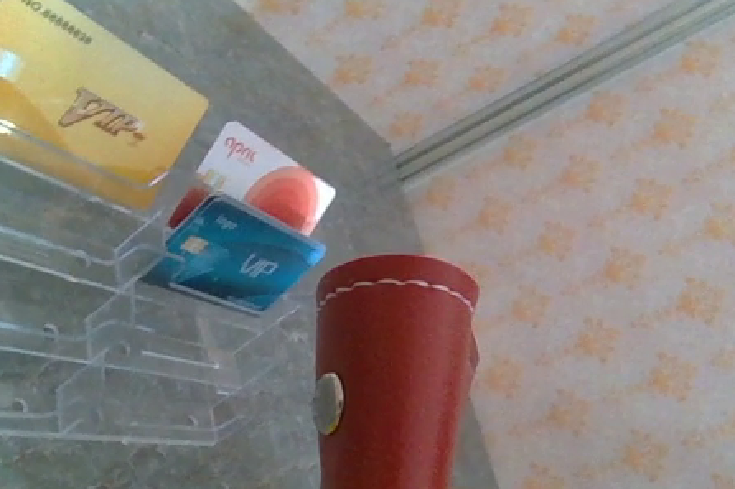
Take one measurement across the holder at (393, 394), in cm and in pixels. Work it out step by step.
Physical size: about 1.4 cm
Edges: (322, 472), (450, 472)
Size in the image = 450 - 322 = 128 px
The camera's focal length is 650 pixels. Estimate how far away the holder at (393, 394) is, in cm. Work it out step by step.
Depth = focal length * physical size / size in the image = 650 * 1.4 / 128 = 7.1 cm
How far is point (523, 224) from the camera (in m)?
0.865
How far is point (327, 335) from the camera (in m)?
0.075
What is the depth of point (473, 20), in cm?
75.8
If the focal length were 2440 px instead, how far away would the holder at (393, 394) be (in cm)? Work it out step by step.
Depth = focal length * physical size / size in the image = 2440 * 1.4 / 128 = 26.7 cm
